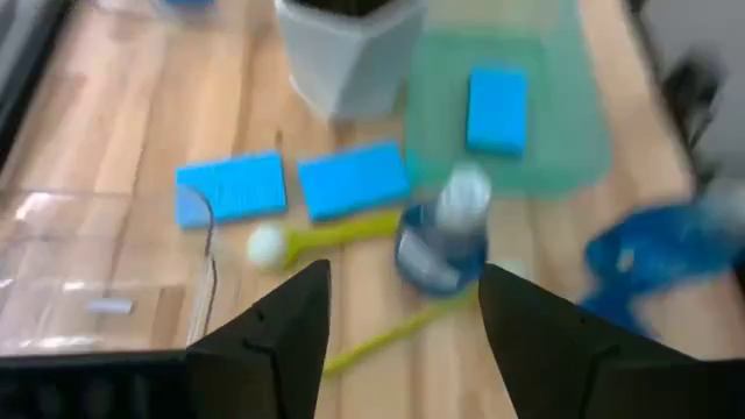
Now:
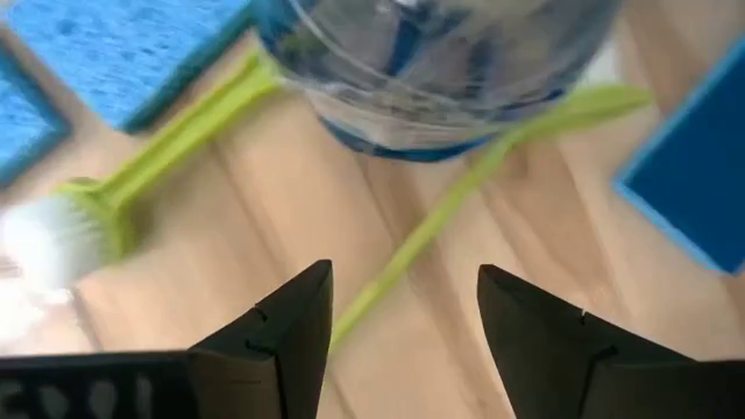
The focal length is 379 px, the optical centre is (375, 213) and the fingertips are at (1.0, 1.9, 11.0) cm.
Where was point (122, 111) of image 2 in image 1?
[317, 210]
